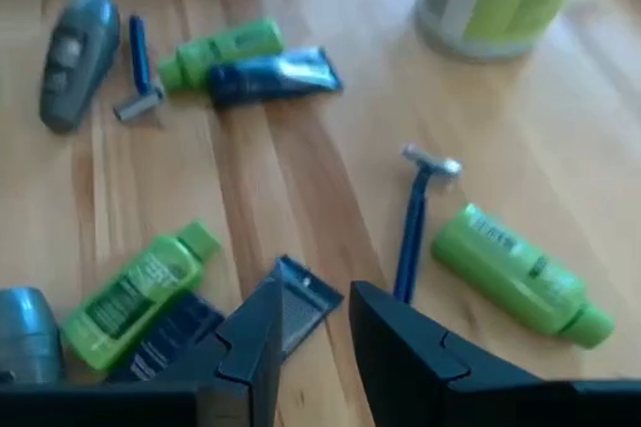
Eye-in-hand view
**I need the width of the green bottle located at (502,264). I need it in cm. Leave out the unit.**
3.7

